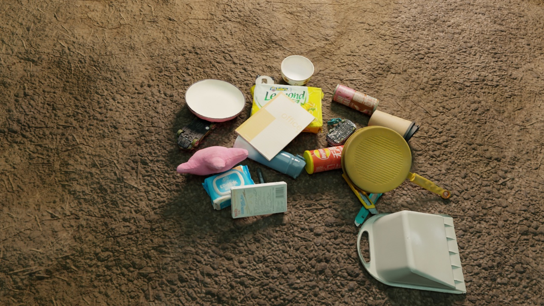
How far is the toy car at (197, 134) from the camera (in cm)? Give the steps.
Opposite edges: (181, 149), (209, 121)
Actual size across the view: about 12.1 cm
Size in pixels = sqrt((209 - 181)^2 + (149 - 121)^2) = 40 px
Focal length: about 390 px
Depth = focal length * actual size / size in pixels = 390 * 12.1 / 40 = 118.0 cm
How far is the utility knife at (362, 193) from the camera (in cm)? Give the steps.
Opposite edges: (345, 173), (374, 214)
Actual size across the view: about 14.6 cm
Size in pixels = sqrt((374 - 345)^2 + (214 - 173)^2) = 50 px
Depth = focal length * actual size / size in pixels = 390 * 14.6 / 50 = 113.9 cm
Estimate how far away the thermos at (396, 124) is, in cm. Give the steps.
Opposite edges: (371, 115), (414, 133)
Actual size across the view: about 14.7 cm
Size in pixels = sqrt((414 - 371)^2 + (133 - 115)^2) = 47 px
Depth = focal length * actual size / size in pixels = 390 * 14.7 / 47 = 122.0 cm
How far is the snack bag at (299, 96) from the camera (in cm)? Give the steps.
Opposite edges: (252, 105), (321, 110)
Actual size across the view: about 22.4 cm
Size in pixels = sqrt((321 - 252)^2 + (110 - 105)^2) = 69 px
Depth = focal length * actual size / size in pixels = 390 * 22.4 / 69 = 126.6 cm
